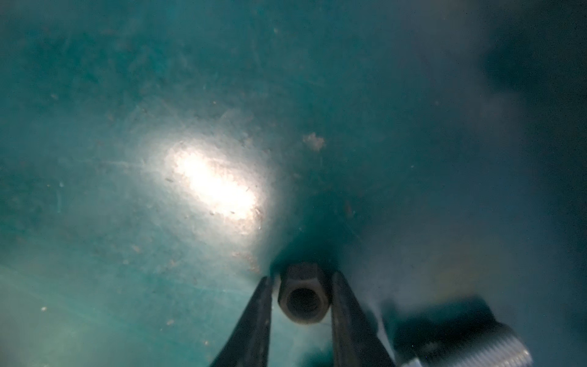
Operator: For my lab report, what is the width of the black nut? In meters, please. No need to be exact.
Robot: about 0.02 metres
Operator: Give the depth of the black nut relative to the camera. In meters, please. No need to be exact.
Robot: about 0.09 metres
